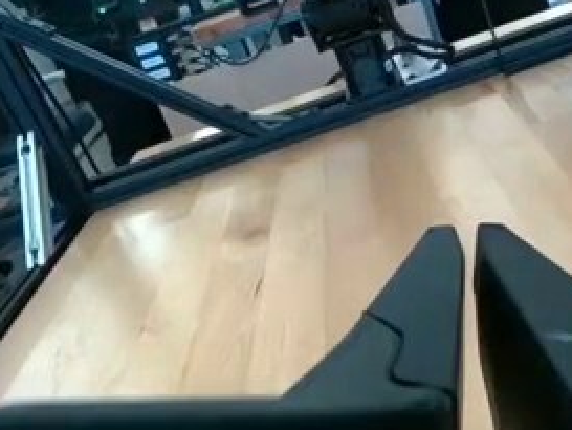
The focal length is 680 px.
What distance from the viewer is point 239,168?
2.499 ft

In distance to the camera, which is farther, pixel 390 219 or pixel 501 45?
pixel 501 45

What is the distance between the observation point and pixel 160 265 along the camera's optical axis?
2.018 ft

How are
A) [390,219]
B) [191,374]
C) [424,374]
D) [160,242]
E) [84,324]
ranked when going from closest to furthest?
[424,374]
[191,374]
[390,219]
[84,324]
[160,242]

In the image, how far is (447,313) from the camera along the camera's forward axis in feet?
0.244

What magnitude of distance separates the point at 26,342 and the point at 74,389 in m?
0.116

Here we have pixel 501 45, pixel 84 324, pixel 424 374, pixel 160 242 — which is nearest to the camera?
pixel 424 374

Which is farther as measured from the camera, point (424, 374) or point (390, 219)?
point (390, 219)

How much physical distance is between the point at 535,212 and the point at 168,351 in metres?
0.265

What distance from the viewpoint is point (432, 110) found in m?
0.697

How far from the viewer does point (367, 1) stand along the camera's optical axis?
68.2cm

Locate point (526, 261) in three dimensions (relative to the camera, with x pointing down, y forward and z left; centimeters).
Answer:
(0.6, 8.8, -3.2)

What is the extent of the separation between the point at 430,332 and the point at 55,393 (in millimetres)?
472

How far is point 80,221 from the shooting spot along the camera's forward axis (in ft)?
2.670

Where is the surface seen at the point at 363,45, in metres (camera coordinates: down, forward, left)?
(-0.186, 0.726, -0.085)

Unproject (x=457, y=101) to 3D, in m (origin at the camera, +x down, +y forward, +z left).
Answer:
(-0.118, 0.687, -0.180)

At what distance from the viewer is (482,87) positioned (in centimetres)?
69.6

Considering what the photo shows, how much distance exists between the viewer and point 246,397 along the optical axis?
405 mm

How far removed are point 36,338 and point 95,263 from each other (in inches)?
4.27

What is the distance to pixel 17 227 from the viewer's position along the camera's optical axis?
82.4cm

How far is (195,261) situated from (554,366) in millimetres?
537

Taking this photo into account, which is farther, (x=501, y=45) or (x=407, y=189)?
(x=501, y=45)

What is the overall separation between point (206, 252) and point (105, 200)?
263mm
